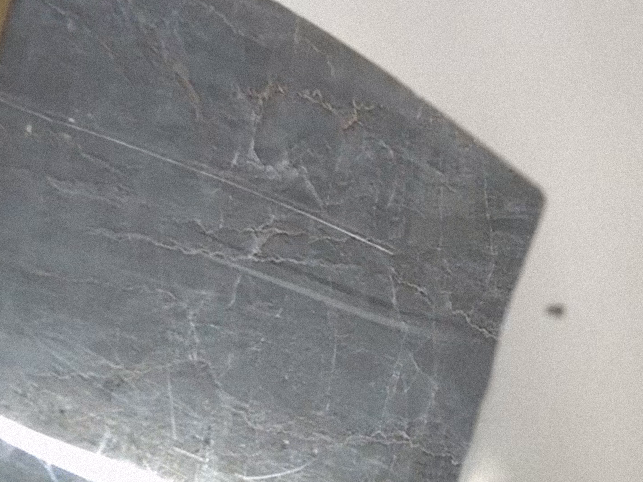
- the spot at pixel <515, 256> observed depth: 21.6 cm
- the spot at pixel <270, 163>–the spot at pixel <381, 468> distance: 11.7 cm
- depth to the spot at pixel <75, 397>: 25.4 cm
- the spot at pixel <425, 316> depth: 22.5 cm
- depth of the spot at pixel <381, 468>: 23.5 cm
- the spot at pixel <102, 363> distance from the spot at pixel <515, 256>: 16.1 cm
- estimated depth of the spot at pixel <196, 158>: 23.6 cm
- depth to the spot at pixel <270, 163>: 23.1 cm
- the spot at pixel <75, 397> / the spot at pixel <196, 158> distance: 9.9 cm
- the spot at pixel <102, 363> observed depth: 25.1 cm
